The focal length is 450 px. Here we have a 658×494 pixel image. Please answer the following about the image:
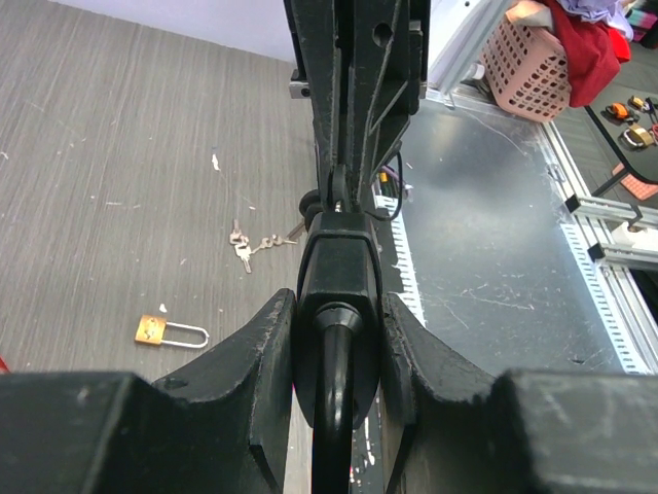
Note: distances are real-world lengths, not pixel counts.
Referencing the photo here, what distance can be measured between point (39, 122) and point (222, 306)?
1.123 feet

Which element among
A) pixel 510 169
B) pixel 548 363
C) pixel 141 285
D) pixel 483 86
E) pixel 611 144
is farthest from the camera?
pixel 611 144

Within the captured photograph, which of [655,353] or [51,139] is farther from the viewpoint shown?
[655,353]

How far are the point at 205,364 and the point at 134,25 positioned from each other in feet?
2.679

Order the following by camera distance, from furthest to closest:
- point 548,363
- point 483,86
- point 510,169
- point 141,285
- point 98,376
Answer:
1. point 483,86
2. point 510,169
3. point 548,363
4. point 141,285
5. point 98,376

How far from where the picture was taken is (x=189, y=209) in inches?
22.72

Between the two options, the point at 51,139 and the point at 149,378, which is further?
the point at 51,139

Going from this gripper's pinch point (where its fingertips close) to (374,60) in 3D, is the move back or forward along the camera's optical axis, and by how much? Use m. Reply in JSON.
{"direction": "forward", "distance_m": 0.047}

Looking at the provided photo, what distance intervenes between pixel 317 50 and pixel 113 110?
528 millimetres

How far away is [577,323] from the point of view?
2.242 feet

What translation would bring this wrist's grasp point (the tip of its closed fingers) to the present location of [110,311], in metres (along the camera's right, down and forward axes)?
(-0.233, 0.050, 0.326)

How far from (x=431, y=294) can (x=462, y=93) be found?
0.533m

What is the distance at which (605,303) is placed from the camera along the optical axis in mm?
730

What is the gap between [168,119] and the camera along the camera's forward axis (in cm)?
64.9

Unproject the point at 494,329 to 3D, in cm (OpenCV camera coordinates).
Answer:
(23.5, 11.8, 62.4)

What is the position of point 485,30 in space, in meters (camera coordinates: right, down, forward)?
(0.280, -0.386, 0.783)

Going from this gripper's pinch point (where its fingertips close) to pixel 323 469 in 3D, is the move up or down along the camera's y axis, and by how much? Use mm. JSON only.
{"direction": "down", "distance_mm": 27}

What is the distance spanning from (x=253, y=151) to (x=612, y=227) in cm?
70.5

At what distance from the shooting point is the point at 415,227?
685mm

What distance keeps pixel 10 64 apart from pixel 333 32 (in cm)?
62.4

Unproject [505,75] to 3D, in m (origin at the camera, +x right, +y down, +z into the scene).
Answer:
(0.368, -0.357, 0.915)

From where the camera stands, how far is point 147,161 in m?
0.597

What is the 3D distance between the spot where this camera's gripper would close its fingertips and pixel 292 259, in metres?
0.438

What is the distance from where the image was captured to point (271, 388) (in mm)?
95

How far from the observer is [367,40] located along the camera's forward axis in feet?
0.637

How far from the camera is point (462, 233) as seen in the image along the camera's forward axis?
712 mm

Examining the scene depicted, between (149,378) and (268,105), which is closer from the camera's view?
(149,378)
